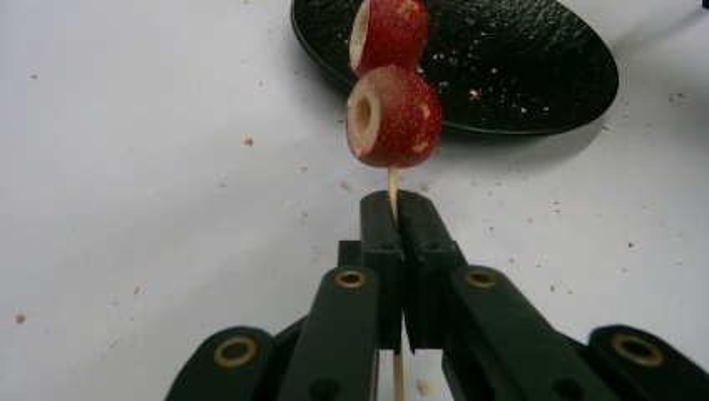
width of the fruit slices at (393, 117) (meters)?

Around 0.025 meters, I'd say.

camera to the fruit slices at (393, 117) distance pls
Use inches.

Its depth is about 3.2 inches.

